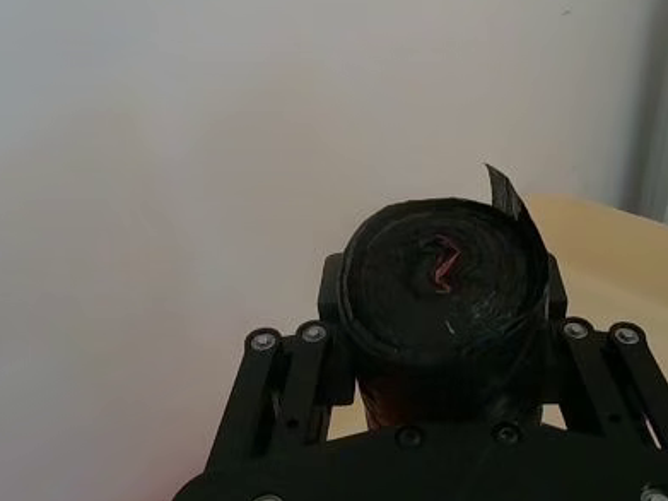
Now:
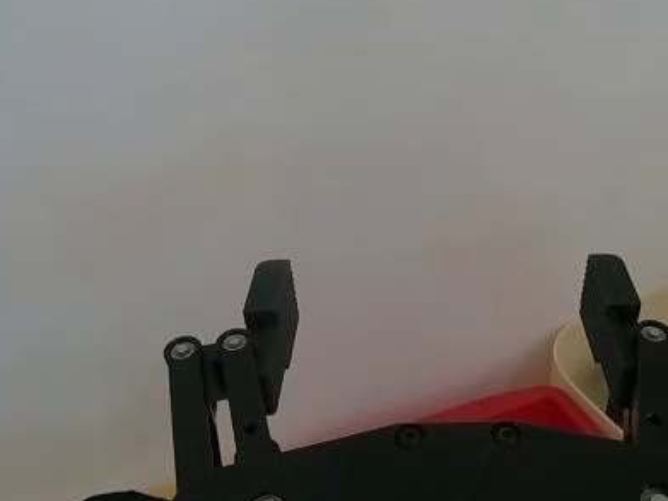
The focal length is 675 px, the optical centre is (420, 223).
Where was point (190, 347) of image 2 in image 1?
on the gripper
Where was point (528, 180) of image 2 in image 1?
[148, 238]
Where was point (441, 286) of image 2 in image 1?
[62, 405]
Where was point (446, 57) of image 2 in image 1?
out of view
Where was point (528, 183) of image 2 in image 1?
[150, 242]
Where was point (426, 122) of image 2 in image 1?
out of view
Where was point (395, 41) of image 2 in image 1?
out of view
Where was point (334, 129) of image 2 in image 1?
out of view
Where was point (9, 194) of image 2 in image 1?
out of view
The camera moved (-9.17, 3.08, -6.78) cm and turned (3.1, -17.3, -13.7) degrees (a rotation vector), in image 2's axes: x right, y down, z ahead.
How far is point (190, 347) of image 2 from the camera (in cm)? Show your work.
Same point in image 1: it moves with the camera, so can't triangulate
Estimated depth ≈ 14.8 cm
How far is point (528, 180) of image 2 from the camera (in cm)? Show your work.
Same point in image 1: (148, 238)
Lens distortion: small
With the camera's turn undone = (148, 238) rotated by (-3.1, 17.3, 13.7) degrees = (363, 235)
Shift in x = 363 − 528 = -165 px
Pixels from centre = 363 − 420 = -57 px
Depth = (focal length × move right − pixels from centre × move ahead) / shift = (675 × (-9.17) − (-57) × (-6.78)) / (-165) = (-6189.75 − 386.46) / (-165) = -6576.21 / (-165) = 39.9 cm
